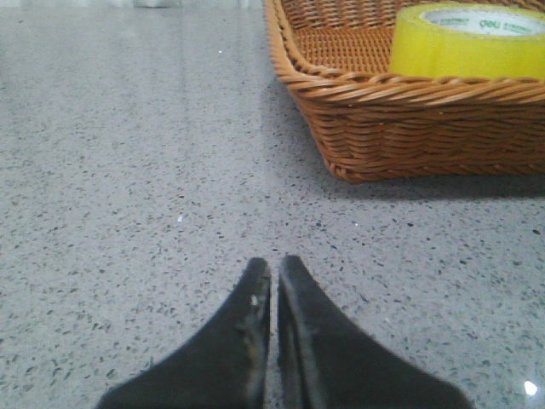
The 3D distance between the surface at (515, 240) and the surface at (301, 342) comes to 16.7 cm.
The distance between the lens and the surface at (471, 56) is 24.5 cm.
From where the picture was taken, the surface at (293, 72) is about 18.8 cm away.
Along the camera's viewing axis, the surface at (515, 240) is 19.8 cm out.
As the crow flies, the surface at (293, 72) to the surface at (471, 56) is 12.2 cm.
